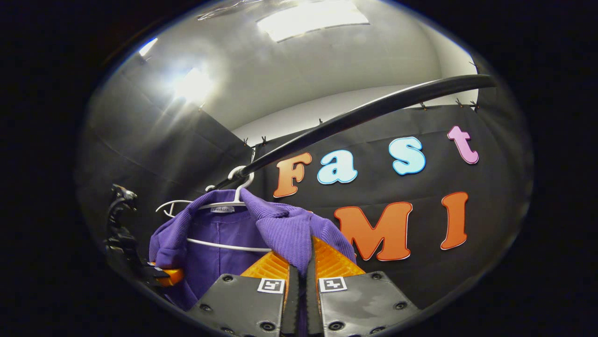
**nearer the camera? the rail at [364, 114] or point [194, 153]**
The rail at [364, 114].

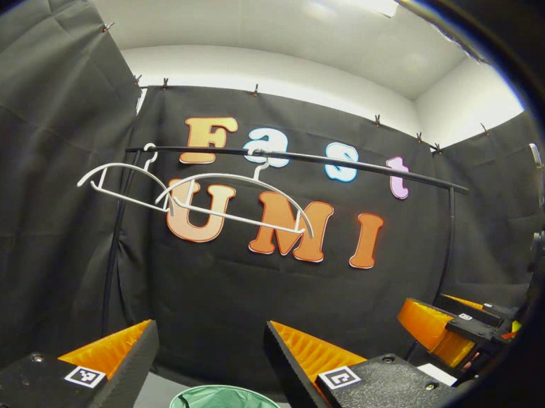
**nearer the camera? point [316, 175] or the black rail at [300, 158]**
The black rail at [300, 158].

